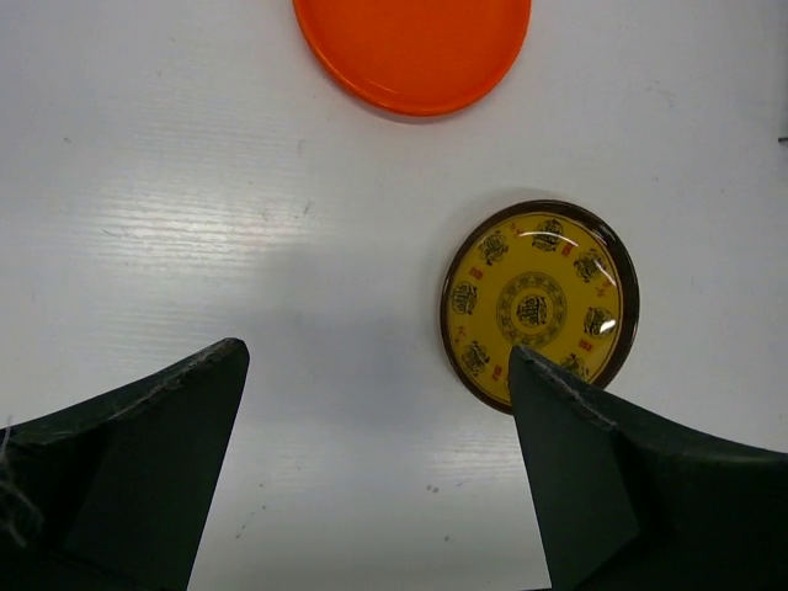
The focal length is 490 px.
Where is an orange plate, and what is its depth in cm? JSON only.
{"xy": [422, 58], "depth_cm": 31.0}
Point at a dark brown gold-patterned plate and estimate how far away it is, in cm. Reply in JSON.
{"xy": [543, 280], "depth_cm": 34.3}
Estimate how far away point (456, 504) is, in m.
0.346
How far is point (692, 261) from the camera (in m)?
0.374
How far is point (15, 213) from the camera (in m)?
0.271
